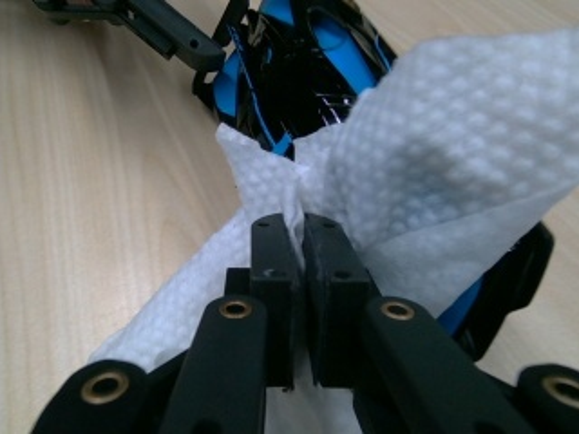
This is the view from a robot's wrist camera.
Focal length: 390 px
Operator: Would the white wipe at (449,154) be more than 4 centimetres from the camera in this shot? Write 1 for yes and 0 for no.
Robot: 1
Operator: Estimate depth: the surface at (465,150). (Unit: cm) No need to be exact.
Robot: 8 centimetres.
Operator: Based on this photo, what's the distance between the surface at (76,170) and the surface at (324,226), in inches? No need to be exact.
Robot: 5 inches.
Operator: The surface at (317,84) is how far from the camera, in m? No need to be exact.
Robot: 0.15 metres.
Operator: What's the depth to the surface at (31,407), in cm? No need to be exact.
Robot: 11 centimetres.
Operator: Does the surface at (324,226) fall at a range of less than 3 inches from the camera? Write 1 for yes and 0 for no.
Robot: 0
